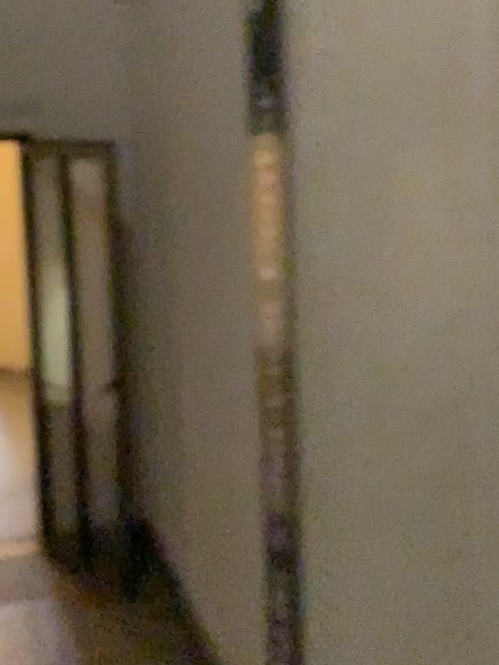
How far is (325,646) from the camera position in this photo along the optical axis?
1914 mm

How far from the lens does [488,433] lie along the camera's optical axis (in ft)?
6.13

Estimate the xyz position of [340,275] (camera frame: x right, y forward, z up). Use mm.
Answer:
(148, 1801, 94)

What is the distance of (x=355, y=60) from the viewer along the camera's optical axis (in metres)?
1.74

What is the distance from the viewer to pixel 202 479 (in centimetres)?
427

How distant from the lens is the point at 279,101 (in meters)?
1.77

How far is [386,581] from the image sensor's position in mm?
1928

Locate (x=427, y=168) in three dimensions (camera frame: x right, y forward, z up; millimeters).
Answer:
(292, 1807, 271)

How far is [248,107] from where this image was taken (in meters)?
1.90

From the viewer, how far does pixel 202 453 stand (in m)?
4.24

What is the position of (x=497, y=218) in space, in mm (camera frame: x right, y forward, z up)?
(403, 1775, 184)

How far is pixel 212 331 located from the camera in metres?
3.95
